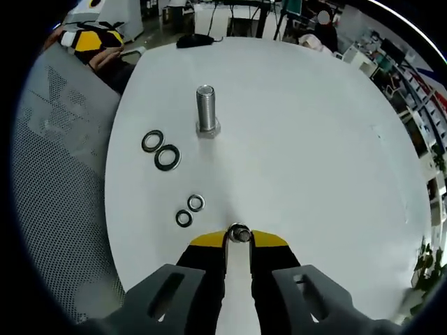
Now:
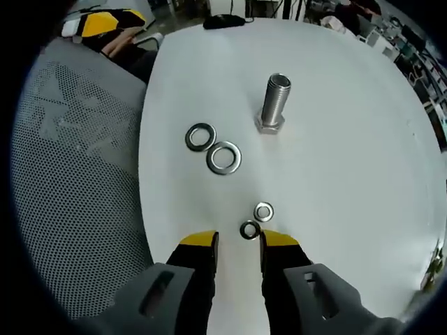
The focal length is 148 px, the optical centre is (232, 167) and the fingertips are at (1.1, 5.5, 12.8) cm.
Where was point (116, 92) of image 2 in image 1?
[95, 101]
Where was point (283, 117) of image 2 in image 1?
[218, 122]
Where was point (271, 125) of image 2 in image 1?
[207, 129]
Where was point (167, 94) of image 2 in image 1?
[134, 106]
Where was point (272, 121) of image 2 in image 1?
[207, 126]
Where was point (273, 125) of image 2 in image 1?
[209, 130]
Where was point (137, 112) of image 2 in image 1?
[110, 120]
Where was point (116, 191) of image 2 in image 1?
[87, 191]
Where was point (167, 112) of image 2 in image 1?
[132, 121]
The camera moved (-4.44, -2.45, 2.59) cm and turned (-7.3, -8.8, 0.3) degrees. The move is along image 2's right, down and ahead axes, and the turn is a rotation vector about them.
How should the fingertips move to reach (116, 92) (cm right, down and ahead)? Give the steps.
Match in image 1: (95, 101)
Lens distortion: too large to triangulate
Depth ≈ 15.2 cm
Right of the camera ≈ -17.6 cm
Down from the camera ≈ -11.4 cm
Offset = (right, down, depth) − fingertips = (-17.6, -11.4, 15.2) − (1.1, 5.5, 12.8) = (-18.7, -16.9, 2.4) cm
Between the fingers? no
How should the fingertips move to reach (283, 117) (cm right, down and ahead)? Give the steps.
Match in image 1: (218, 122)
Lens distortion: small
With the camera's turn undone = (218, 122) rotated by (7.3, 8.8, -0.3) degrees = (240, 101)
Disparity in x = 240 − 283 = -43 px
Pixels from centre = 240 − 232 = 8 px
Depth = (focal length × move right − pixels from centre × move ahead) ÷ disparity = (148 × (-4.44) − 8 × 2.59) ÷ (-43) = (-657.12 − 20.72) ÷ (-43) = -677.84 ÷ (-43) = 15.8 cm
Right of the camera ≈ 5.9 cm
Down from the camera ≈ -5.8 cm
Offset = (right, down, depth) − fingertips = (5.9, -5.8, 15.8) − (1.1, 5.5, 12.8) = (4.8, -11.3, 3.0) cm
Between the fingers? no
